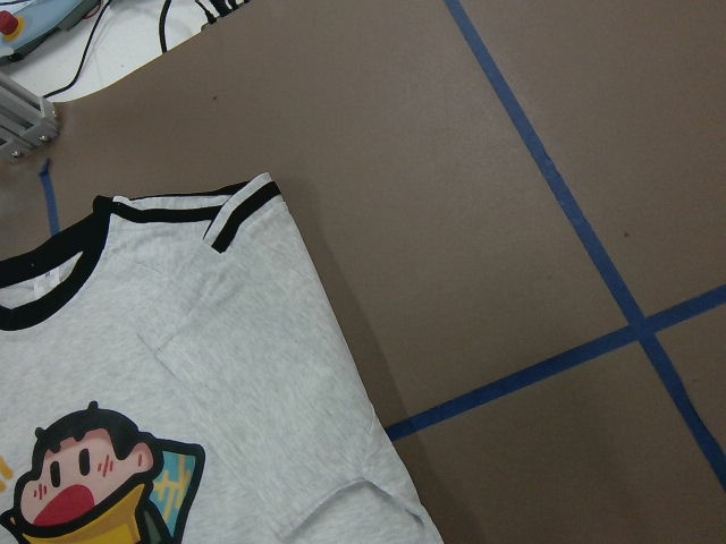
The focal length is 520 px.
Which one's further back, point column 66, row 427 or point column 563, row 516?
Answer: point column 66, row 427
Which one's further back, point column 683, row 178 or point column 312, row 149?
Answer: point column 312, row 149
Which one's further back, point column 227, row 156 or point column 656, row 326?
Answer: point column 227, row 156
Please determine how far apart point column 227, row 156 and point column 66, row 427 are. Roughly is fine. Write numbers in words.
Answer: twenty-five centimetres
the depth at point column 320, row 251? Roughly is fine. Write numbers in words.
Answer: forty centimetres
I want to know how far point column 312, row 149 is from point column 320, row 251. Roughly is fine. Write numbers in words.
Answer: nine centimetres
